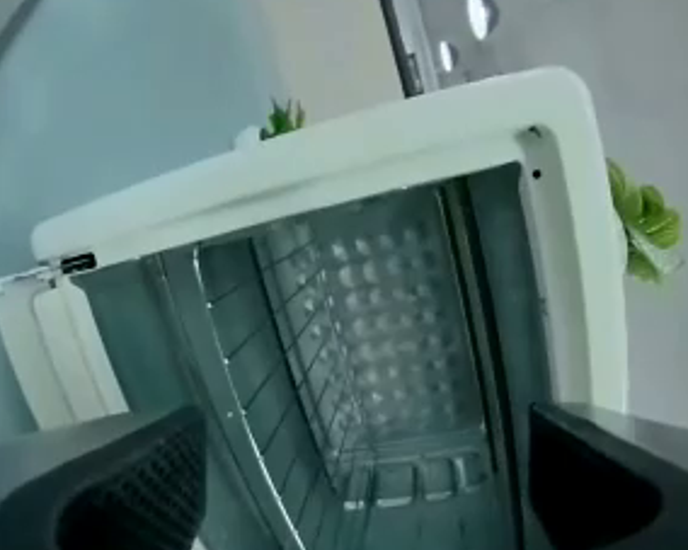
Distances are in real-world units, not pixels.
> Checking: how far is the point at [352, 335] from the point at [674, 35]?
360.6cm
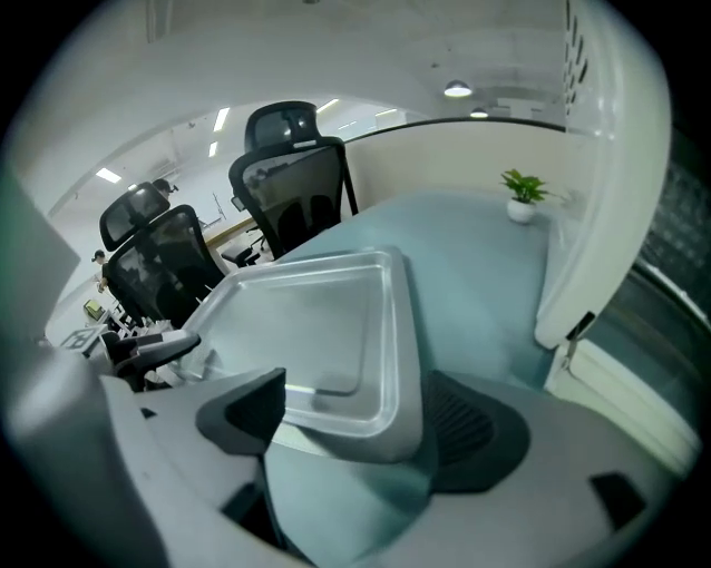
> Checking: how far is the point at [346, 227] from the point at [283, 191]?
38.7cm
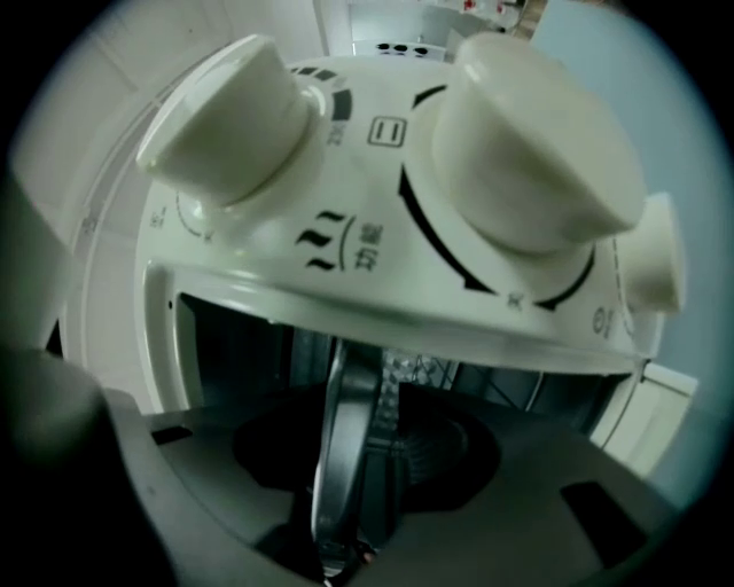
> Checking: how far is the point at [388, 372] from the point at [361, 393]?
22.6cm
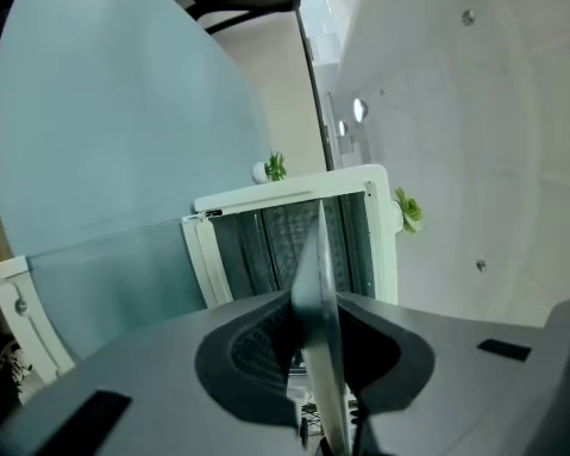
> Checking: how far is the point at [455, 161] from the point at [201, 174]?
377.3cm
